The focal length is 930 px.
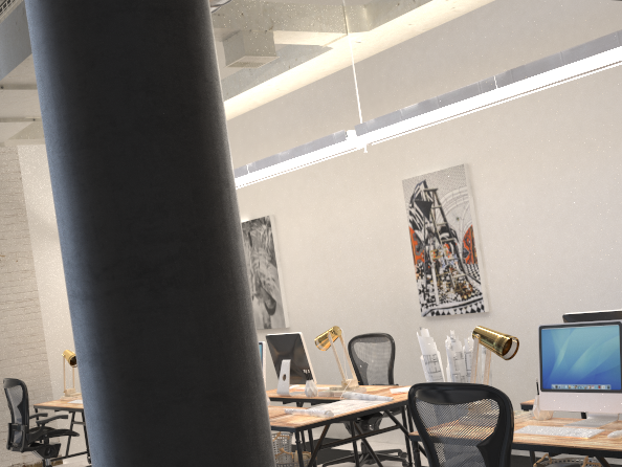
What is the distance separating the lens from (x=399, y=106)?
806 centimetres

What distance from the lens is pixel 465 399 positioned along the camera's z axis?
3782 millimetres

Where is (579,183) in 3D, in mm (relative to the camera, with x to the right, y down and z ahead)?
(1880, -344, 6657)

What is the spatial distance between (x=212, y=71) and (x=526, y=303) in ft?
16.3

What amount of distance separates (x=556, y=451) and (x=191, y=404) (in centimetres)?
218

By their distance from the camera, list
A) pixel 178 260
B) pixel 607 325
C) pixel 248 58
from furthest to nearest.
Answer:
pixel 248 58 → pixel 607 325 → pixel 178 260

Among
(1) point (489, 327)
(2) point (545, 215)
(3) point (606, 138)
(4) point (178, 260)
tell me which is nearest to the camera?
(4) point (178, 260)

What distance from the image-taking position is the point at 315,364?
934cm

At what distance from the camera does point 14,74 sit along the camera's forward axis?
17.5 feet

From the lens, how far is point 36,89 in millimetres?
5644

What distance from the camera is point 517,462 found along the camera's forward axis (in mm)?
7032

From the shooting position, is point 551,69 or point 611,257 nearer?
point 551,69

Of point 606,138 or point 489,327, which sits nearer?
point 606,138

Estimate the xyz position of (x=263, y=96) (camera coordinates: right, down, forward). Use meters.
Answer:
(-0.38, -1.09, 7.50)

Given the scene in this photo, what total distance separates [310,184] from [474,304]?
238 centimetres

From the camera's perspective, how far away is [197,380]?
2442 mm

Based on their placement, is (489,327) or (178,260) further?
(489,327)

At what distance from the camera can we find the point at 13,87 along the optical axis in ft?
18.3

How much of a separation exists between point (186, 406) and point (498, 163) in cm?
521

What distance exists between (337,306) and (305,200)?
1.11m

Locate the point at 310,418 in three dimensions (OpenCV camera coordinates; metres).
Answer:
(0.00, 1.17, 5.81)

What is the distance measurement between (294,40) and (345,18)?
1.16 ft

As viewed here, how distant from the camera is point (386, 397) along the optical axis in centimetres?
611
